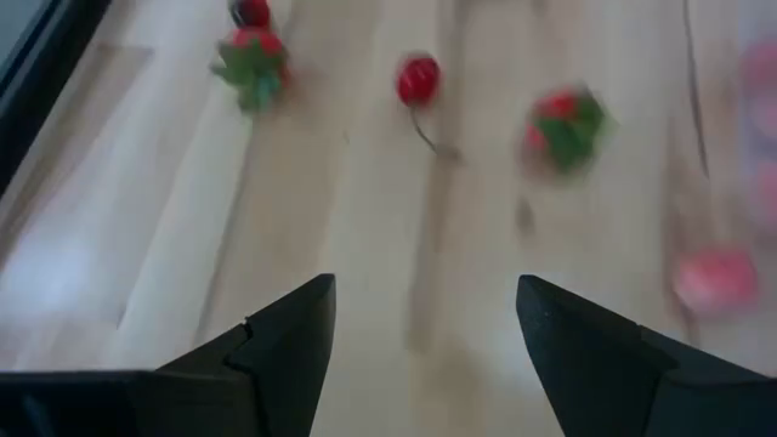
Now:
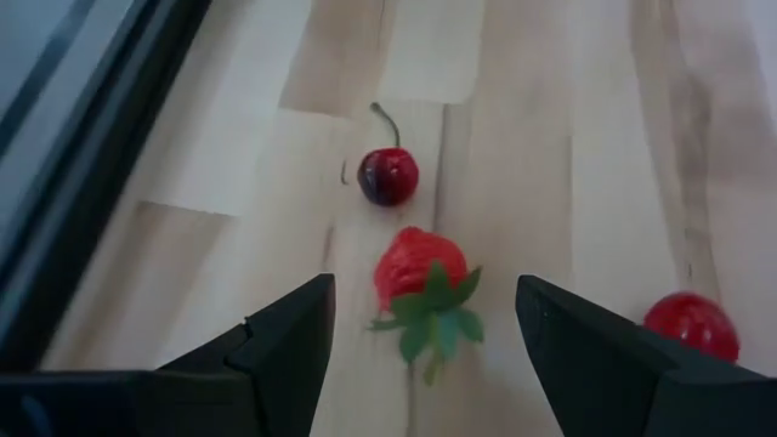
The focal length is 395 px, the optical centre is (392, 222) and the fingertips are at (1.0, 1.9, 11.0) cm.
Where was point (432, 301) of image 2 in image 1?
[254, 63]
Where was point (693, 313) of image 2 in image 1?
[416, 69]
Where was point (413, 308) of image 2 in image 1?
[240, 62]
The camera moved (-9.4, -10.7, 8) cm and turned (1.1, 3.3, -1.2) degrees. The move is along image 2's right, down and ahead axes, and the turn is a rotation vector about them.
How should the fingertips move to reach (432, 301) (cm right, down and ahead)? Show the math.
Match in image 1: (254, 63)
Lens distortion: small
With the camera's turn undone = (254, 63) rotated by (-1.1, -3.3, 1.2) degrees = (232, 65)
Parallax in y = 65 - 301 = -236 px
Pixels from centre = 65 - 222 = -157 px
Depth = (focal length * move down - pixels from centre * move ahead) / parallax = (395 * (-10.7) - (-157) * 8) / (-236) = (-4226.5 - (-1256)) / (-236) = -2970.5 / (-236) = 12.6 cm
Right of the camera = (x - centre x) * depth / focal length = (432 - 392) * 12.6 / 395 = 1.3 cm
Down from the camera = (y - centre y) * depth / focal length = (301 - 222) * 12.6 / 395 = 2.5 cm
From the fingertips = (right, down, depth) - fingertips = (1.3, 2.5, 12.6) - (1.0, 1.9, 11.0) = (0.3, 0.6, 1.6) cm
Is that point where the fingertips would close? maybe
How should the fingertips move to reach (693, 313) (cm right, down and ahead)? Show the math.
Match in image 1: (416, 69)
Lens distortion: small
With the camera's turn undone = (416, 69) rotated by (-1.1, -3.3, 1.2) degrees = (396, 78)
Parallax in x = 396 - 693 = -297 px
Pixels from centre = 396 - 392 = 4 px
Depth = (focal length * move right - pixels from centre * move ahead) / parallax = (395 * (-9.4) - 4 * 8) / (-297) = (-3713 - 32) / (-297) = -3745 / (-297) = 12.6 cm
Right of the camera: about 9.8 cm
Down from the camera: about 2.9 cm
From the fingertips = (right, down, depth) - fingertips = (9.8, 2.9, 12.6) - (1.0, 1.9, 11.0) = (8.8, 1.0, 1.6) cm
Is that point where the fingertips would close? no
